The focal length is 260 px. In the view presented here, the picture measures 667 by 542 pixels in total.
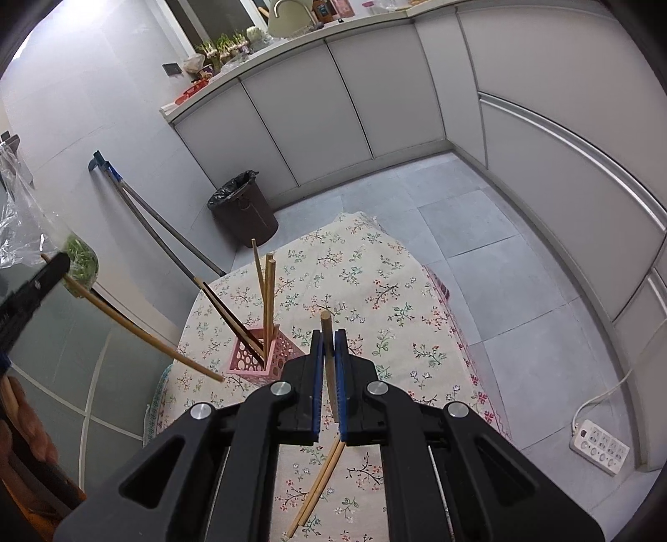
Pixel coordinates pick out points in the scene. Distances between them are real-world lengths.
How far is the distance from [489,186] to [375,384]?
1.115m

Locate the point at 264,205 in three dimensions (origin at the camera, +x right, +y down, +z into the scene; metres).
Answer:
(-0.306, -0.333, 1.167)

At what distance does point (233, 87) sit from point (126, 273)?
2.917 ft

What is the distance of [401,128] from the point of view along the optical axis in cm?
106.2

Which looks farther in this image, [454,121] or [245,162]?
[245,162]

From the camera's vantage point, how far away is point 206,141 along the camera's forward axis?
1.033 m

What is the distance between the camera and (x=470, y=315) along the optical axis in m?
0.609

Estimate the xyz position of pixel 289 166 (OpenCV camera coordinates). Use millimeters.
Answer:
(-196, -546, 1191)

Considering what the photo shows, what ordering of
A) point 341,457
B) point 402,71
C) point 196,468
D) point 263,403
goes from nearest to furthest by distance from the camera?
point 196,468
point 263,403
point 341,457
point 402,71

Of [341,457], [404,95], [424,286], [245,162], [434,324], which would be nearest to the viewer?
[341,457]

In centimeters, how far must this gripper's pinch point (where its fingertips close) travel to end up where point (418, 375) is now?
25.4

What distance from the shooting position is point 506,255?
66.5cm

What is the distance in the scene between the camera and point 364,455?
11.01 inches

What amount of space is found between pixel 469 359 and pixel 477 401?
6.8 centimetres

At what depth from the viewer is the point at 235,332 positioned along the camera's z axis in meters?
0.365

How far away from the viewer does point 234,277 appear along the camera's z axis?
63.3cm

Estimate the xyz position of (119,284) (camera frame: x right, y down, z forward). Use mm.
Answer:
(-516, 23, 474)

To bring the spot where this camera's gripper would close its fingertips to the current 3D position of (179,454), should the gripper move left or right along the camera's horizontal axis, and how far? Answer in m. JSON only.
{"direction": "left", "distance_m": 0.044}

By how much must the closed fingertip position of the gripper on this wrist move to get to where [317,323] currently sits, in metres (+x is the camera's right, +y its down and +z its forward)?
(-0.021, 0.048, 0.324)

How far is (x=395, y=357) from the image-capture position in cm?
35.9

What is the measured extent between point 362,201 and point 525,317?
843 millimetres

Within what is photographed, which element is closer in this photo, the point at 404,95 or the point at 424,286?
the point at 424,286

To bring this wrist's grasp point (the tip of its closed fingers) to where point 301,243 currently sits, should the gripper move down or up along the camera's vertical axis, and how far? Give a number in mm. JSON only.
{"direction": "up", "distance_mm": 112}

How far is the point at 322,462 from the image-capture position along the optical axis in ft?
0.950

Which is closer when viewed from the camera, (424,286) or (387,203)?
(424,286)

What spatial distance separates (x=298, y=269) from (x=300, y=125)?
2.735 ft

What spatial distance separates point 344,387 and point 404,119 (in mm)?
1276
